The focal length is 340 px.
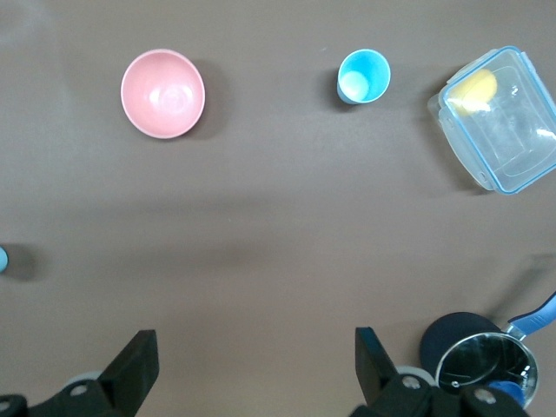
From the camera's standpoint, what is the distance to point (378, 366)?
0.12m

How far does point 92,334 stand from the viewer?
2.140ft

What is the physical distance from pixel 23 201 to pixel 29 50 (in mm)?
264

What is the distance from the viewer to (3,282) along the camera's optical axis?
63.8 cm

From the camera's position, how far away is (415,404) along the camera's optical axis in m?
0.09

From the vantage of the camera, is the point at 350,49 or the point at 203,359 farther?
the point at 203,359

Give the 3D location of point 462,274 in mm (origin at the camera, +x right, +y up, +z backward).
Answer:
(338, -120, -617)

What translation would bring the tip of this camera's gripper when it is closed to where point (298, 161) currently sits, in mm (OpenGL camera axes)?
(43, 145, -428)

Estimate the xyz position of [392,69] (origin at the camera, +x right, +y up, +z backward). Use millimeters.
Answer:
(190, 237, -565)

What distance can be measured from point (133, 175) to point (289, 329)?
0.41 meters

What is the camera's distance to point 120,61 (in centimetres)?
57.3

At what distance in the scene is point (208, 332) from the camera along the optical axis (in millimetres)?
646

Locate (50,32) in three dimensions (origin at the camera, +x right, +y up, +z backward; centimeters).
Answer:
(-39.0, 30.2, -56.8)

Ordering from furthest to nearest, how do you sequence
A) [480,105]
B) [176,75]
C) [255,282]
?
[255,282] > [176,75] > [480,105]

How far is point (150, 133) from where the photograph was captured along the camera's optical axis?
54.6 centimetres

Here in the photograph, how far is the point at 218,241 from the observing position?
61.7cm

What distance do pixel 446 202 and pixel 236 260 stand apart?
1.286 feet

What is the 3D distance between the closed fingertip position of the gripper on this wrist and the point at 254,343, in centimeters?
52.4

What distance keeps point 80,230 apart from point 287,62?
19.04 inches

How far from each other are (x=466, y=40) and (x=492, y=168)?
22.0 cm

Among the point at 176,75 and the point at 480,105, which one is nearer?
the point at 480,105

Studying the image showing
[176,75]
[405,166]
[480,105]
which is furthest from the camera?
[405,166]

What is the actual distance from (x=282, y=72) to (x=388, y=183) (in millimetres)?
266

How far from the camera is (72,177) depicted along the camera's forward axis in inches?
23.83

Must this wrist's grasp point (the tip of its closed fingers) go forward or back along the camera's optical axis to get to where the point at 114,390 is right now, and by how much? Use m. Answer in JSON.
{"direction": "back", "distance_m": 0.052}

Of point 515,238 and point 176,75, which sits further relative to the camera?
point 515,238

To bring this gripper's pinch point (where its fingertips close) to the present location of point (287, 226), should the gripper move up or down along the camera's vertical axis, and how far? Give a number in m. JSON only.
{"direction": "up", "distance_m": 0.030}
